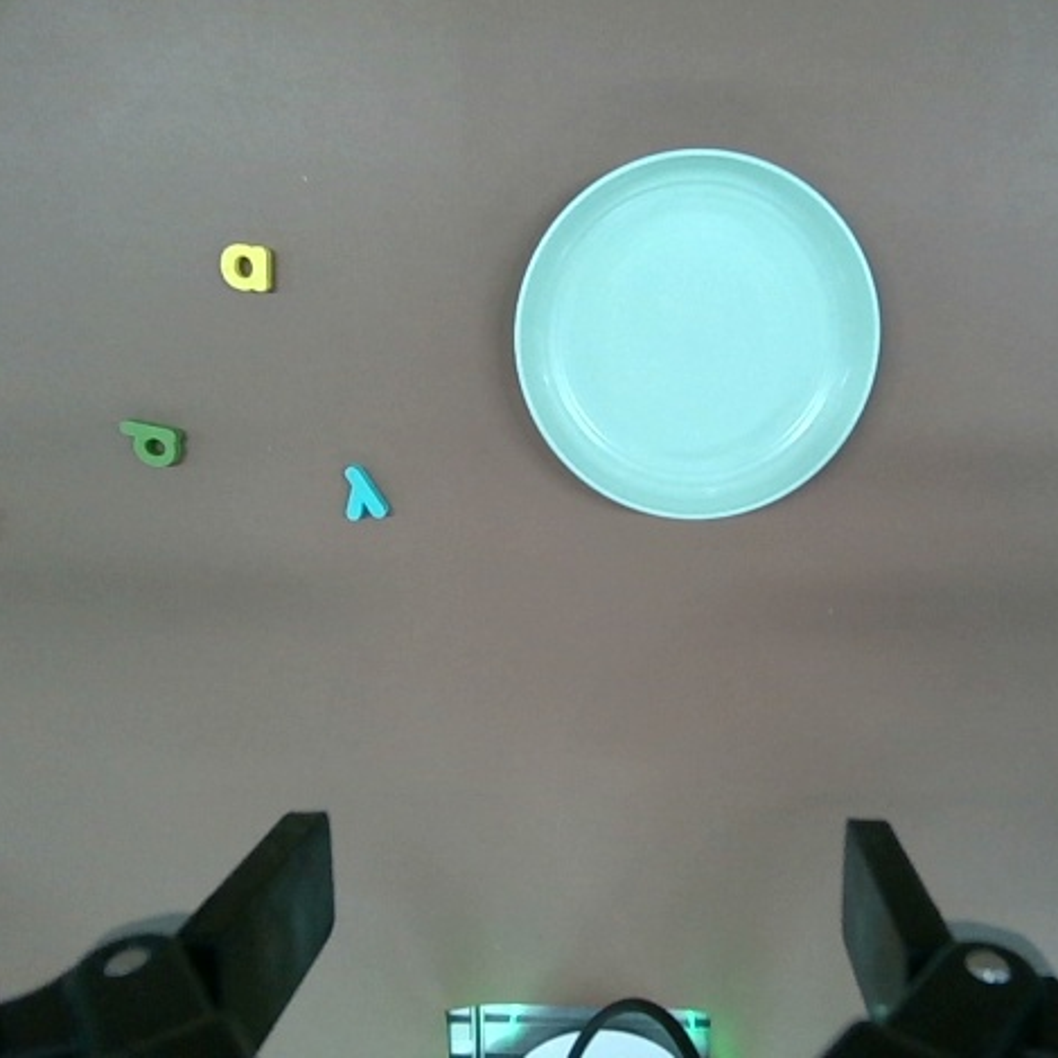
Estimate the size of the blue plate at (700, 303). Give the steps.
True size ≈ 19.9 cm
Edge pixels: (698, 150), (698, 517)
Size in pixels = 517 − 150 = 367 px
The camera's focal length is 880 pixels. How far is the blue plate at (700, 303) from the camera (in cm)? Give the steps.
Distance = focal length × true size ÷ size in pixels = 880 × 19.9 ÷ 367 = 47.7 cm
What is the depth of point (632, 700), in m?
0.571
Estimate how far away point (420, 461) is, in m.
0.519
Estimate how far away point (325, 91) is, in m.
0.457
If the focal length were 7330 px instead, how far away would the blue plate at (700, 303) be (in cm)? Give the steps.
Distance = focal length × true size ÷ size in pixels = 7330 × 19.9 ÷ 367 = 397.5 cm
